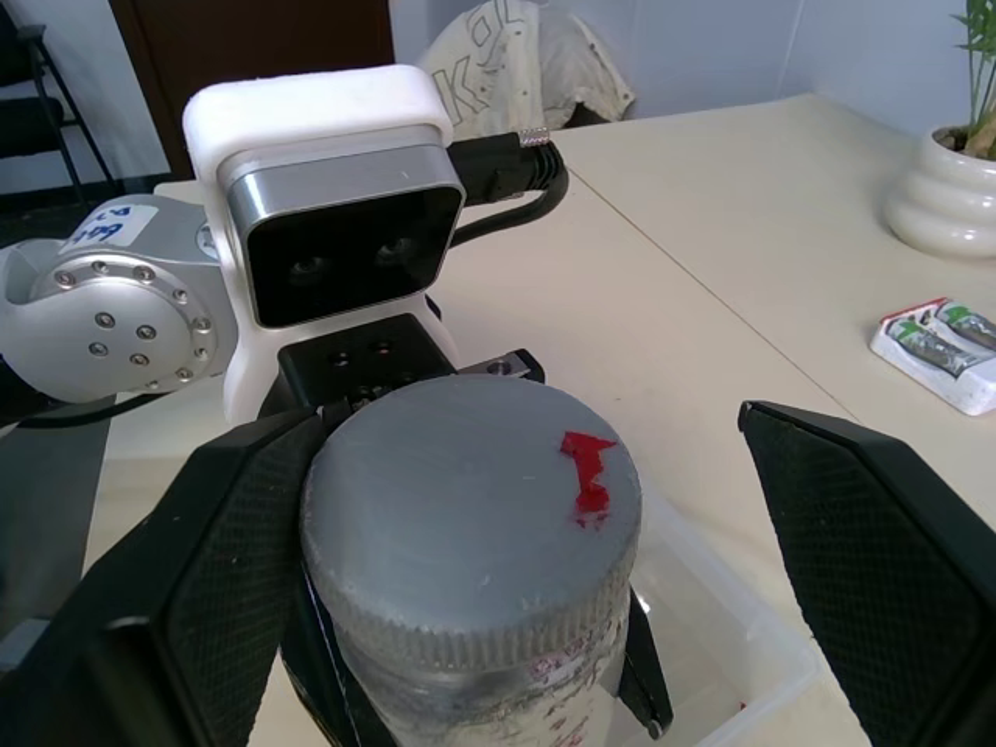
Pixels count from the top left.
Looking at the picture, what's the actual width of the lid at column 461, row 551 (centimetres)?
Answer: 4.6 cm
Give the depth of the lid at column 461, row 551 relative to the camera. I need it in centimetres.
Answer: 7.9 cm
